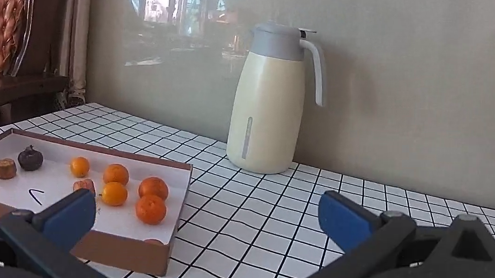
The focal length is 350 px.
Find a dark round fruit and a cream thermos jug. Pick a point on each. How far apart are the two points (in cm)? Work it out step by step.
Dark round fruit: at (30, 158), depth ≈ 50.9 cm
Cream thermos jug: at (270, 100), depth ≈ 61.1 cm
Offset in the image plane ≈ 41.3 cm
Depth offset = 61.1 − 50.9 = 10.2 cm
Straight-line distance = √(offset in the image plane² + depth offset²) = √(41.3² + 10.2²) = 42.5 cm
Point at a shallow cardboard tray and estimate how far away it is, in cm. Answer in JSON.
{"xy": [124, 258], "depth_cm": 34.4}
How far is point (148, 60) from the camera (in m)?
0.88
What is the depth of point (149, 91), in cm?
89.4
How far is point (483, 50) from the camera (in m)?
0.53
